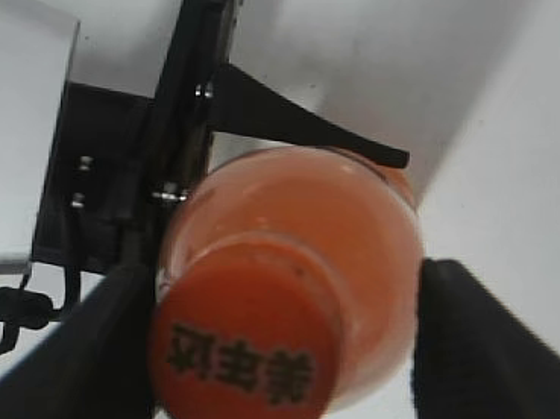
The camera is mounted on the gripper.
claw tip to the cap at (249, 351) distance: 1.8 centimeters.
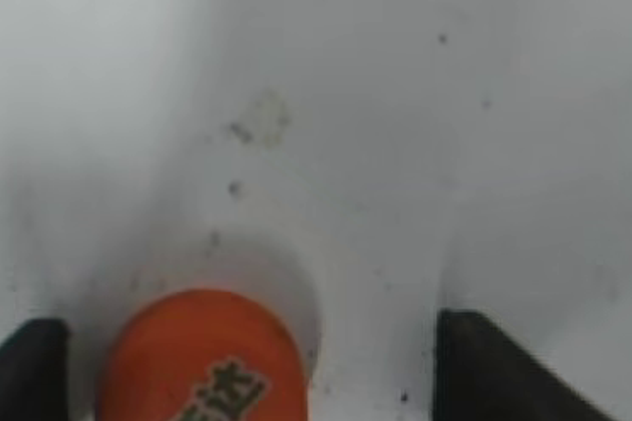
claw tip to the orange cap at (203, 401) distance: 2.0 centimeters.
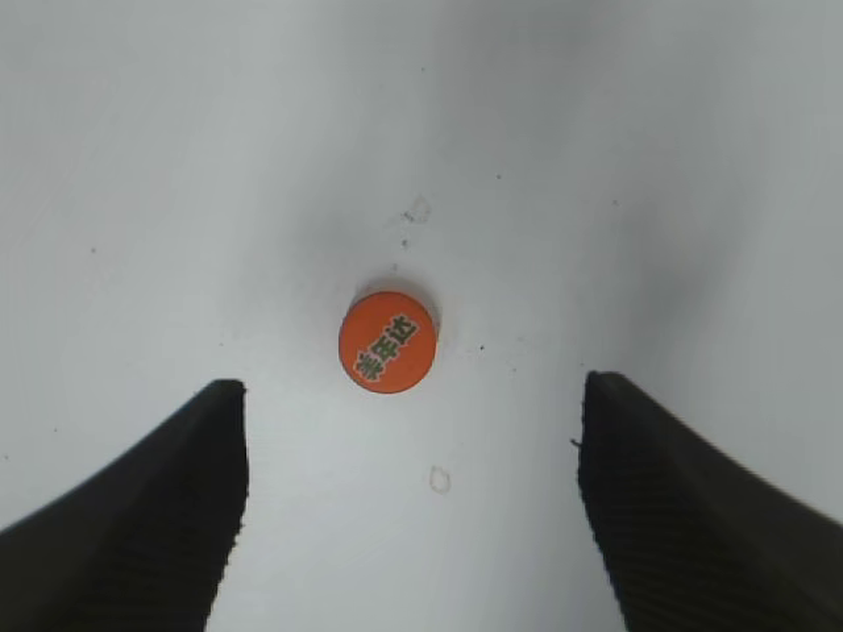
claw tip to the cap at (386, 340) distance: 5.9 centimeters.
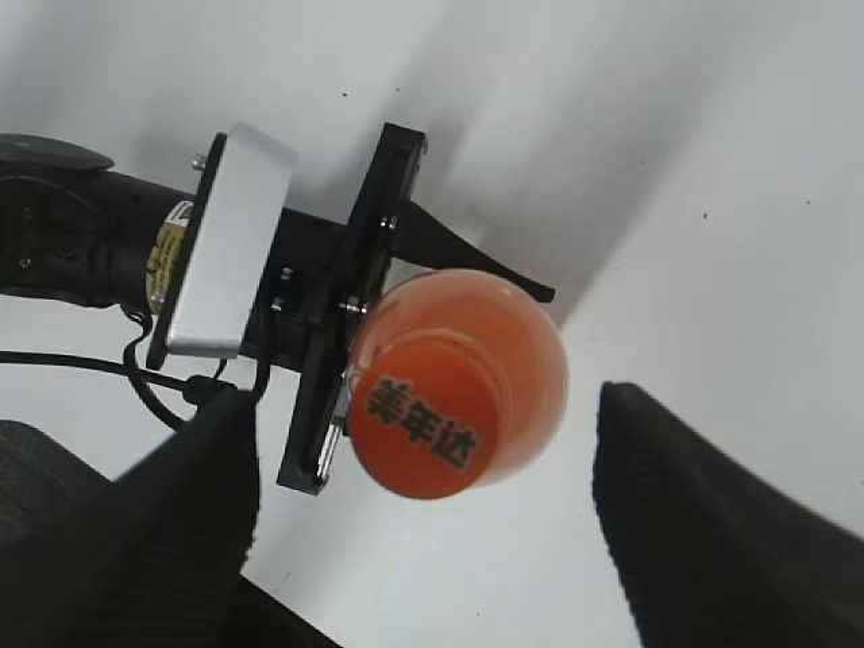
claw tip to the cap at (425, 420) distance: 0.4 centimeters.
